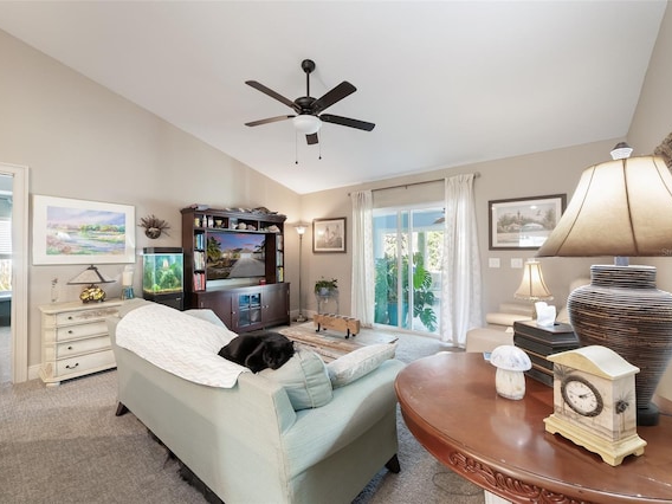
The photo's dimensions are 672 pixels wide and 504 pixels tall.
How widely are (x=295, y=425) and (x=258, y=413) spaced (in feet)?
0.48

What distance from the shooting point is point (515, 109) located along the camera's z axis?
3117 millimetres

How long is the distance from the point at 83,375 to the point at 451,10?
468cm

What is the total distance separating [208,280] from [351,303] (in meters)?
2.39

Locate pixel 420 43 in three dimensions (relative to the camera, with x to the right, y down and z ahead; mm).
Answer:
(681, -1698, 2447)

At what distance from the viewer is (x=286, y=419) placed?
109 centimetres

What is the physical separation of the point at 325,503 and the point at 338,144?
3837 millimetres

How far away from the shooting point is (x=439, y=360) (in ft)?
4.76

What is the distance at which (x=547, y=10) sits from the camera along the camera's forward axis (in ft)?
6.89

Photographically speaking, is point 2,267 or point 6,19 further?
point 2,267

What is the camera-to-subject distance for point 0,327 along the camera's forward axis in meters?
4.90

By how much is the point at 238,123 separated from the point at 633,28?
384 cm

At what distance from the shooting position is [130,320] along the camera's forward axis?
71.8 inches

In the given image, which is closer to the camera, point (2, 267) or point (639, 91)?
point (639, 91)

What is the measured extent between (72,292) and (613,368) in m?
4.45

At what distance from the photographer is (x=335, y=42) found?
2517 mm

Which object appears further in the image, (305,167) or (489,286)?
(305,167)

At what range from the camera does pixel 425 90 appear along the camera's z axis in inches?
117

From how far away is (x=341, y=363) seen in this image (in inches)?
60.5

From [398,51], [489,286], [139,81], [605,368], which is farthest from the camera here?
[489,286]

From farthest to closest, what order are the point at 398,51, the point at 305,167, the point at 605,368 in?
1. the point at 305,167
2. the point at 398,51
3. the point at 605,368

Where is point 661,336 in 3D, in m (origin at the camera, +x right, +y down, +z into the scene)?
(0.85, 0.22, 0.81)

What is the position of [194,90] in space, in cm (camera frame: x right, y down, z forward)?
(-164, -187, 338)
